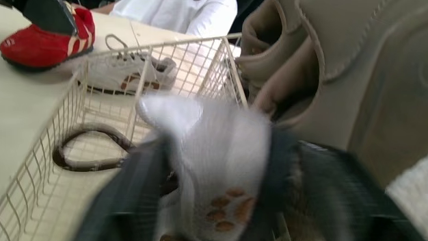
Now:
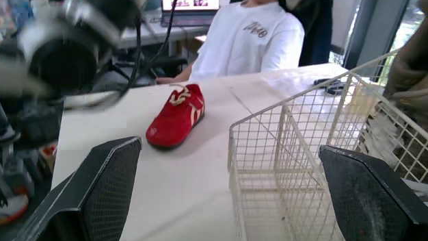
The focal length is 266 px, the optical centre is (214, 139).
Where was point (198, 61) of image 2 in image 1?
[124, 1]
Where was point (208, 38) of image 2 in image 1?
out of view
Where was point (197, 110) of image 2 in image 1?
[81, 40]
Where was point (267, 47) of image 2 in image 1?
[198, 13]
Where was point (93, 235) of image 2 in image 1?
on the gripper
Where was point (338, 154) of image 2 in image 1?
on the gripper
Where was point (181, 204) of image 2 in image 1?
[8, 129]
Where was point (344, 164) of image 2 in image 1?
on the gripper
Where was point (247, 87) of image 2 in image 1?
[156, 41]
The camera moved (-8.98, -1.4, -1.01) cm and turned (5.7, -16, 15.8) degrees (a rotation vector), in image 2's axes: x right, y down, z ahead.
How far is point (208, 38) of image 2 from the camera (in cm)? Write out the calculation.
Match in image 1: out of view, so can't triangulate
Estimated depth ~ 105.2 cm
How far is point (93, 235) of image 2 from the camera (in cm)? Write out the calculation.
Match in image 1: it moves with the camera, so can't triangulate
Estimated depth ~ 6.3 cm
